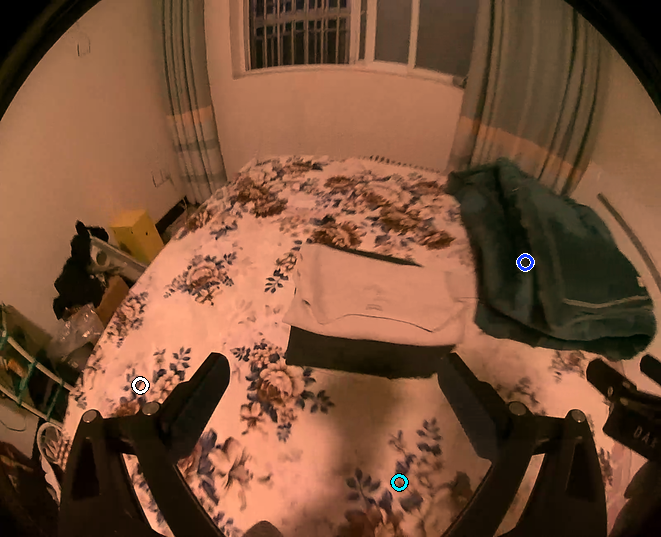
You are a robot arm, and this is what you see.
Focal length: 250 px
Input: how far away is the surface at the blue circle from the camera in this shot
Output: 0.495 metres.
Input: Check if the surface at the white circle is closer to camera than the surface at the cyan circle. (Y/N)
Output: N.
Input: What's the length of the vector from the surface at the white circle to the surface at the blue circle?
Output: 0.994 metres.
